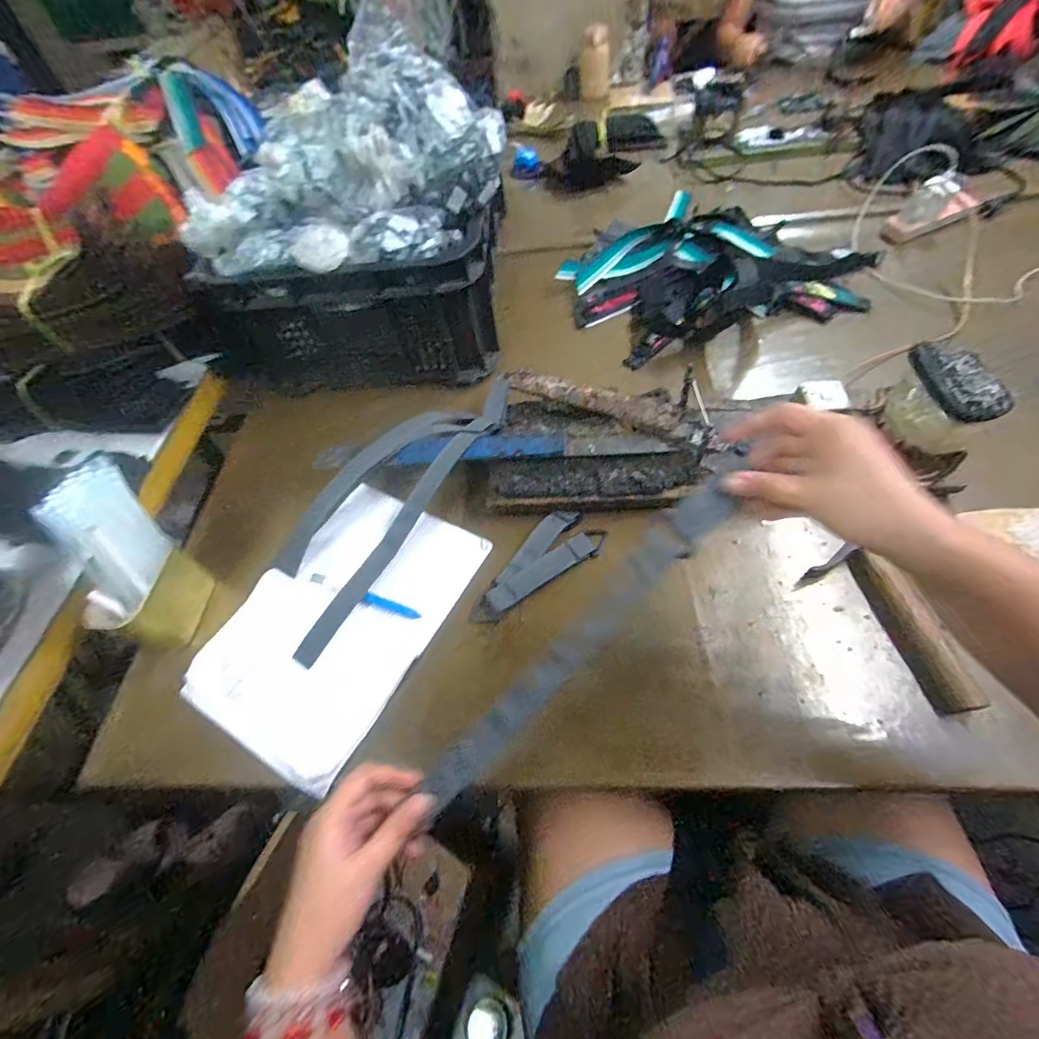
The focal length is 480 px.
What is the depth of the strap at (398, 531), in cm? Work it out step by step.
Opposite edges: (510, 384), (293, 659)
Actual size: about 41.3 cm
Size in pixels = sqrt((510 - 293)^2 + (659 - 384)^2) = 350 px
Distance from the camera = focal length * actual size / size in pixels = 480 * 41.3 / 350 = 56.6 cm
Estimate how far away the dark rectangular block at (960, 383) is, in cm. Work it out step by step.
Opposite edges: (922, 342), (993, 420)
Actual size: about 10.1 cm
Size in pixels = sqrt((993 - 922)^2 + (420 - 342)^2) = 105 px
Distance from the camera = focal length * actual size / size in pixels = 480 * 10.1 / 105 = 46.2 cm
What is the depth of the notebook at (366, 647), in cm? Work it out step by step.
Opposite edges: (427, 513), (257, 760)
Actual size: about 32.5 cm
Size in pixels = sqrt((427 - 257)^2 + (760 - 513)^2) = 300 px
Distance from the camera = focal length * actual size / size in pixels = 480 * 32.5 / 300 = 52.0 cm
